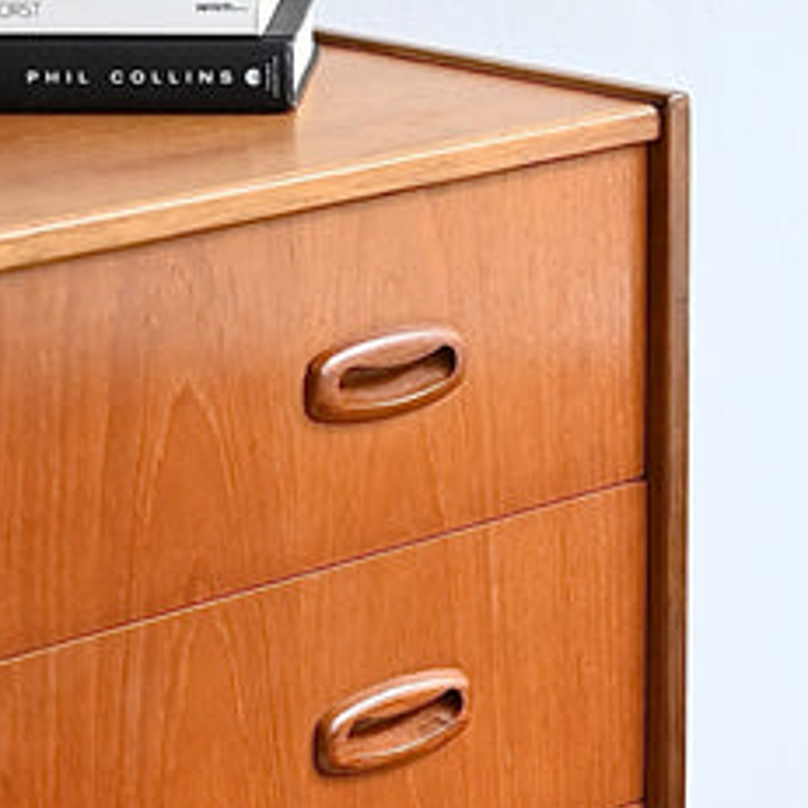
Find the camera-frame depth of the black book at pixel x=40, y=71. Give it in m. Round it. about 1.79 m
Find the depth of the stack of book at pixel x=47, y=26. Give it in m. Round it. about 1.80 m
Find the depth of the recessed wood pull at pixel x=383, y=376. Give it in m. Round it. about 1.75 m
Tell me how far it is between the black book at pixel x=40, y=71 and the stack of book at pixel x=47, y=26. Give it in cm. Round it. about 2 cm
